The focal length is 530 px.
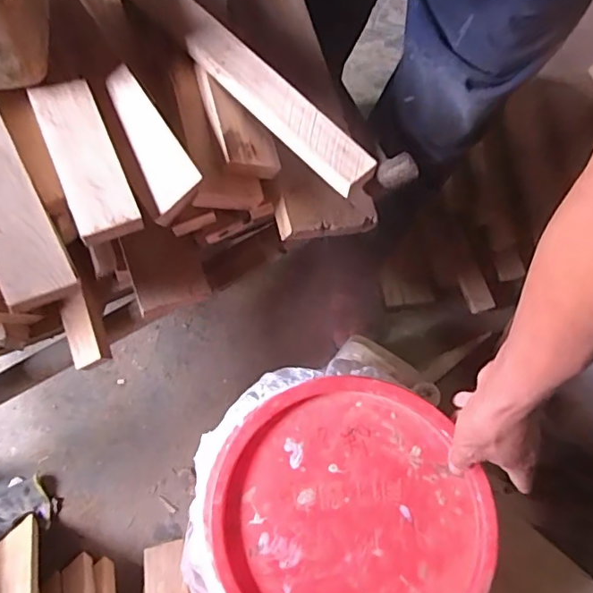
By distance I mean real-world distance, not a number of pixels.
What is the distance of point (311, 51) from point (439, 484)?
1.622ft

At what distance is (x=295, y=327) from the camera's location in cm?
100.5

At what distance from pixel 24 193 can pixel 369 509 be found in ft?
1.50

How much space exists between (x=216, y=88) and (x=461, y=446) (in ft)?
1.29

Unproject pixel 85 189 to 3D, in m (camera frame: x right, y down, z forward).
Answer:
(-0.171, -0.086, 0.419)

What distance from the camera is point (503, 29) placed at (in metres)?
0.52

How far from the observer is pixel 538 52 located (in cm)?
54.0

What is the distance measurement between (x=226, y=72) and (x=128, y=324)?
26.9 centimetres

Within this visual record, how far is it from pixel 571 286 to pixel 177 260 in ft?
1.04

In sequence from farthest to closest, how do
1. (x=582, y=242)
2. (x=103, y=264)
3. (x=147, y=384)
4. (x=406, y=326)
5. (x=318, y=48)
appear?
(x=406, y=326) → (x=147, y=384) → (x=318, y=48) → (x=103, y=264) → (x=582, y=242)

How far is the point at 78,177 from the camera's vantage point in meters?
0.42

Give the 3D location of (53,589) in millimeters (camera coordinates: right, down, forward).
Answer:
(-380, 459, 773)

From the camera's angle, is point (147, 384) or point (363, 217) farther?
point (147, 384)

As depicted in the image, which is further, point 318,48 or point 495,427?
point 318,48

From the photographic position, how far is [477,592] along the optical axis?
1.737 ft

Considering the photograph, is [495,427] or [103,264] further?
[103,264]

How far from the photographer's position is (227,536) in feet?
1.73

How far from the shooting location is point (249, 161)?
0.47m

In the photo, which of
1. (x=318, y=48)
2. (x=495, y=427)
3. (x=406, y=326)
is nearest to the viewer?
(x=495, y=427)

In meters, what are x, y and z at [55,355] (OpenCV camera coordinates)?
(-0.260, 0.064, 0.547)

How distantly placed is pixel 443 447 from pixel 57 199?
1.505 feet

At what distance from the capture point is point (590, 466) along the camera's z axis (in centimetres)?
91.1

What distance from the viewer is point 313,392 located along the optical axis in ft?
1.91
